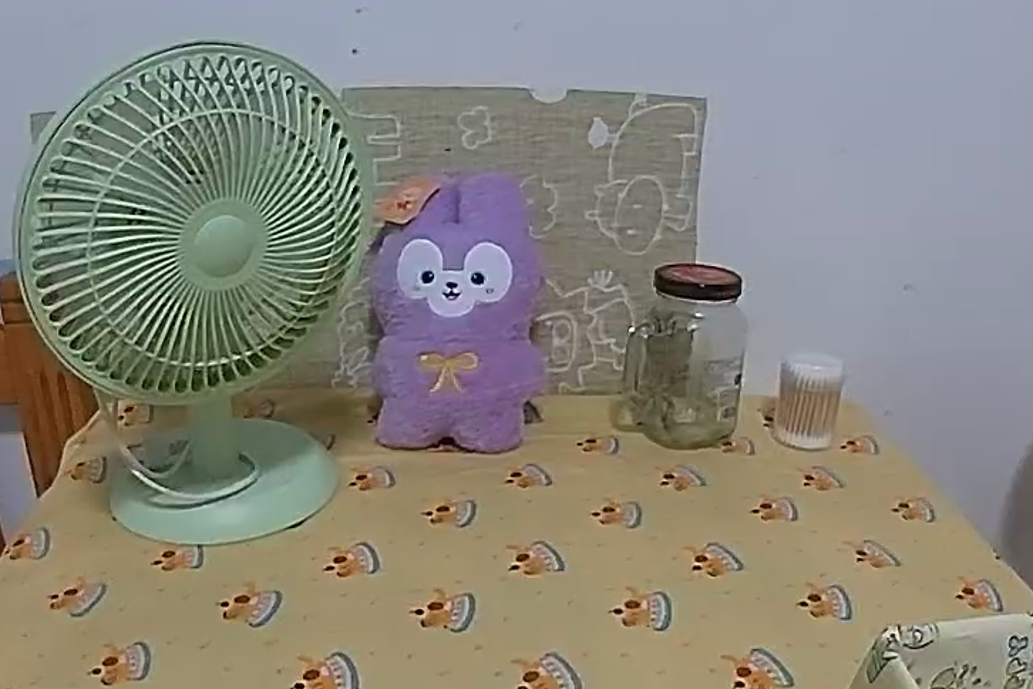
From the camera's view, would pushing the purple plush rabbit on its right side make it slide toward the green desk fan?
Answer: yes
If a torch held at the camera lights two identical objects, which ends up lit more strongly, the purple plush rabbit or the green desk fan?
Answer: the green desk fan
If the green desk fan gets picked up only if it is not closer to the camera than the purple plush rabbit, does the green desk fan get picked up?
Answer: no
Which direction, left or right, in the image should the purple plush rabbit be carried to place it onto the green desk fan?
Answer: left
